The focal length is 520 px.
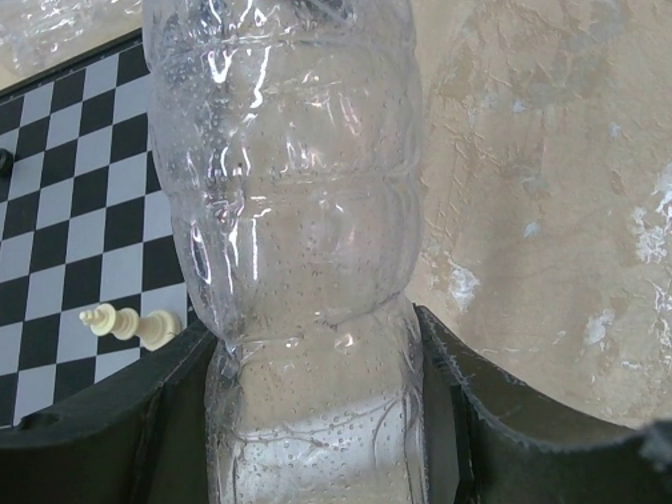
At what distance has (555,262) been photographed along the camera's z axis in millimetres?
267

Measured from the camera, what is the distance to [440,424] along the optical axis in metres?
0.100

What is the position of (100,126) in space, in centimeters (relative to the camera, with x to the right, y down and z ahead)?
(-18.5, -9.9, 41.0)

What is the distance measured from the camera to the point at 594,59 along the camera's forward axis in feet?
0.943

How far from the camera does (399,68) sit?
0.095 m

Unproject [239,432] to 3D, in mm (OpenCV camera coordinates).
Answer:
(-17, 32, 93)

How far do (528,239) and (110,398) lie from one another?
9.34 inches

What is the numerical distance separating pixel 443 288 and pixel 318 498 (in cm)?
20.4

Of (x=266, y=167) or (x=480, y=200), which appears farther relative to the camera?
(x=480, y=200)

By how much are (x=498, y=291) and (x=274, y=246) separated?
0.693 ft

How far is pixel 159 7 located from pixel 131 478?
0.078m

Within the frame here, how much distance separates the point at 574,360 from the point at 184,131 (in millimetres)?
228

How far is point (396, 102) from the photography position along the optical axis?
9.5 centimetres

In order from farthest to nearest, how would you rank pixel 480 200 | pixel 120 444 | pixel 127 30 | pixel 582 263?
1. pixel 127 30
2. pixel 480 200
3. pixel 582 263
4. pixel 120 444

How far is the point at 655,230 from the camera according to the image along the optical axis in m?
0.251

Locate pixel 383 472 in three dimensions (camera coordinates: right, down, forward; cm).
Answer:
(0.9, 4.0, 9.6)

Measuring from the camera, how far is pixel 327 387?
0.093 m

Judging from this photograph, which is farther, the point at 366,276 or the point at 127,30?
the point at 127,30

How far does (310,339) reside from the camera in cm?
9.2

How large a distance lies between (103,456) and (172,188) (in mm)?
44

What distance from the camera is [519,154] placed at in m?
0.290

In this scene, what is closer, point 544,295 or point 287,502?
point 287,502

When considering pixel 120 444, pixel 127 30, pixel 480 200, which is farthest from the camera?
pixel 127 30
